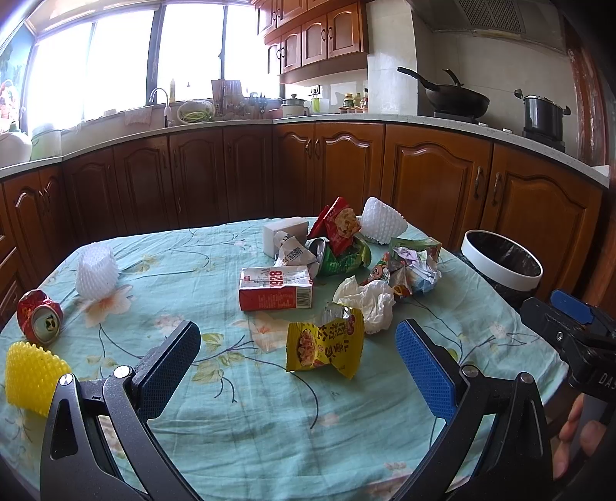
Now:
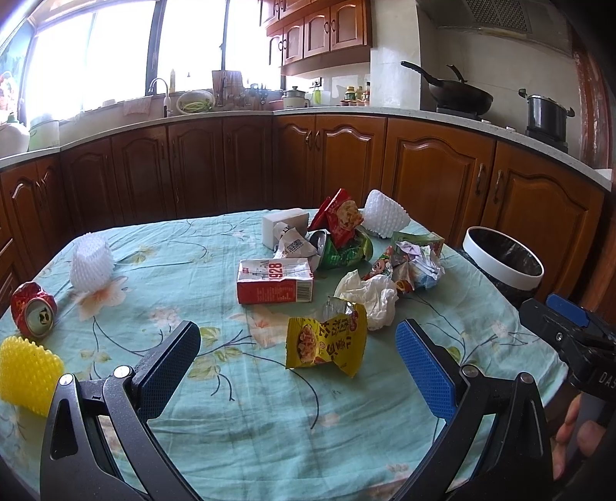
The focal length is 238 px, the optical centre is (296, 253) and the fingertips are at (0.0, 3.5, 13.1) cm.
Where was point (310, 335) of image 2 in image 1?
[309, 339]
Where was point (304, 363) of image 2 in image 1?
[304, 366]
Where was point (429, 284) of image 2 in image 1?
[426, 288]
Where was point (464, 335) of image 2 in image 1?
[461, 337]
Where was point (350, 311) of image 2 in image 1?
[348, 316]
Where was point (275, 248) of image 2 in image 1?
[276, 256]
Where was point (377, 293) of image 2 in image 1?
[374, 298]
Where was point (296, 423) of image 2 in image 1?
[296, 423]
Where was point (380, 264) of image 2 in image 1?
[377, 269]
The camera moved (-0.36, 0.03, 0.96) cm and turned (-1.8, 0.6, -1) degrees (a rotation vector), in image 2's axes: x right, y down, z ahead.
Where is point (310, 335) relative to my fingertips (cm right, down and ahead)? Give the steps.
Match in image 1: (309, 339)
Lens distortion: small
Without the rotation = (309, 339) rotated by (1.8, -0.6, 1) degrees = (305, 331)
Shift in x = 305 - 310 = -5 px, too small to triangulate
Depth by eye ≈ 18.1 cm
Right of the camera ≈ 1.1 cm
Down from the camera ≈ 6.5 cm
From the fingertips = (right, down, depth) - fingertips = (1.1, 6.5, 18.1) - (0.0, 3.5, 13.1) = (1.1, 3.0, 5.0) cm
Between the fingers? no
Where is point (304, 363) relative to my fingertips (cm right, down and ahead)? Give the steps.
Match in image 1: (304, 366)
Lens distortion: small
Without the rotation = (304, 366) rotated by (1.8, -0.6, 1) degrees = (300, 357)
Shift in y = 357 - 363 = -6 px, too small to triangulate
Depth by eye ≈ 18.3 cm
Right of the camera ≈ 0.7 cm
Down from the camera ≈ 9.2 cm
From the fingertips = (right, down, depth) - fingertips = (0.7, 9.2, 18.3) - (0.0, 3.5, 13.1) = (0.7, 5.7, 5.2) cm
Between the fingers? no
